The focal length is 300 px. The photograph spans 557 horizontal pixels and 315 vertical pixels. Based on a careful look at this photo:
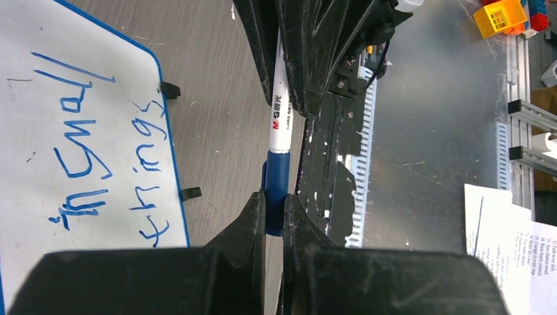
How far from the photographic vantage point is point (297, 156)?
47.6 cm

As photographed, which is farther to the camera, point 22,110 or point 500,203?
point 500,203

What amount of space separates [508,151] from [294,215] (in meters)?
0.771

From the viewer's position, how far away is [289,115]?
5.23 inches

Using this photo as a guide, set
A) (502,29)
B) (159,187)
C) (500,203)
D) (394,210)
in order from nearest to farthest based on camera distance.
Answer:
1. (159,187)
2. (394,210)
3. (500,203)
4. (502,29)

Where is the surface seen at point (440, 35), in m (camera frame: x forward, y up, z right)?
(0.659, 0.268, 0.356)

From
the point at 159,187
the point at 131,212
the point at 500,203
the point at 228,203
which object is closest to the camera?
the point at 131,212

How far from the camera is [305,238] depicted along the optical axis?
0.087m

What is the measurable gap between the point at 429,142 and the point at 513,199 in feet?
0.855

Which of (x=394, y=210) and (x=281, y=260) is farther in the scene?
(x=394, y=210)

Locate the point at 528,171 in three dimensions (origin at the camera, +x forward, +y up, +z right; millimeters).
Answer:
(693, -32, 583)

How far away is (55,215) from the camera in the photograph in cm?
21.9

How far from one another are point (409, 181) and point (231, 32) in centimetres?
40.5

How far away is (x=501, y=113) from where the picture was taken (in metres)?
0.694

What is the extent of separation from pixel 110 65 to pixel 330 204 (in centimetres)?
35.5

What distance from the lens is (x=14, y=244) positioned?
0.189 metres

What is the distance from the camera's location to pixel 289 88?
0.418 feet

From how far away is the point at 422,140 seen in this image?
0.583 metres

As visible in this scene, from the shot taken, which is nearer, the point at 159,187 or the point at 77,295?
the point at 77,295

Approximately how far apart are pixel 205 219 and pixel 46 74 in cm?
24.3

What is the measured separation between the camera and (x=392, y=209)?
1.722 feet

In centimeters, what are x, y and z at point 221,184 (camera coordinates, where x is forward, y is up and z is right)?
(42.4, -3.8, -8.1)

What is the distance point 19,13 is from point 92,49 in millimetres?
65
